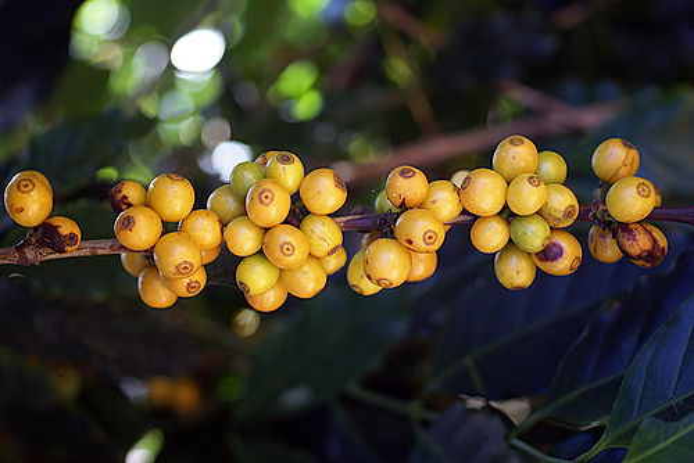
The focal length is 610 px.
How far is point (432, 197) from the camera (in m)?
0.170
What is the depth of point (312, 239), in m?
0.169
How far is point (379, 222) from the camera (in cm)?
17.5
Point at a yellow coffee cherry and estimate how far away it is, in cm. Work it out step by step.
Position in the image: (641, 243)
Opposite edges: (618, 228), (664, 257)
Span in pixels = sqrt((664 - 618)**2 + (257 - 228)**2) = 54 px
Actual span ~ 1.5 cm
Depth = focal length * actual span / span in pixels = 610 * 1.5 / 54 = 16.9 cm
